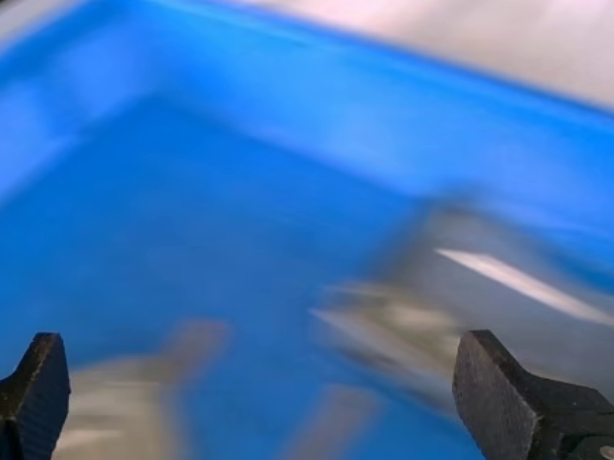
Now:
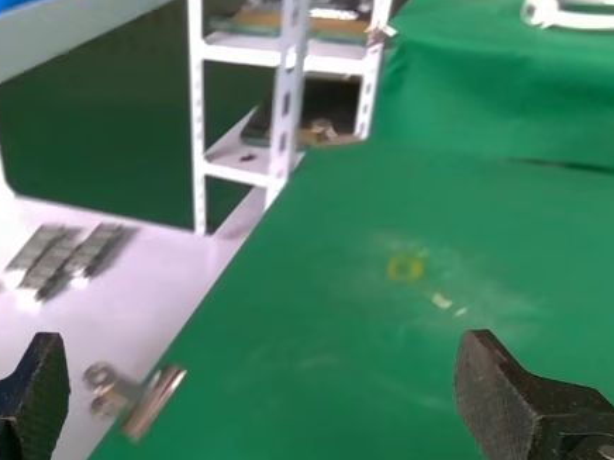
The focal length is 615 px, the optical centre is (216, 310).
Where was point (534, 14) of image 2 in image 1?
out of view
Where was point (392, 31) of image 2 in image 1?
out of view
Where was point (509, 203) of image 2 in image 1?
out of view
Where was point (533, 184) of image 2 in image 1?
out of view
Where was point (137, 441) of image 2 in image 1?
out of view
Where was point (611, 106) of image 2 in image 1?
out of view
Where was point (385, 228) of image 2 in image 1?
out of view
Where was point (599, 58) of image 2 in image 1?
out of view
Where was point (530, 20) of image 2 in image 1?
out of view
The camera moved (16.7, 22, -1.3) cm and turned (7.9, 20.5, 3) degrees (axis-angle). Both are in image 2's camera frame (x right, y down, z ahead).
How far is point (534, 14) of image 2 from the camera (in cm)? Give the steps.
In image 1: out of view, so can't triangulate
Depth ≈ 130.7 cm
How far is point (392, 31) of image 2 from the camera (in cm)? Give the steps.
In image 1: out of view, so can't triangulate
Depth ≈ 129.0 cm
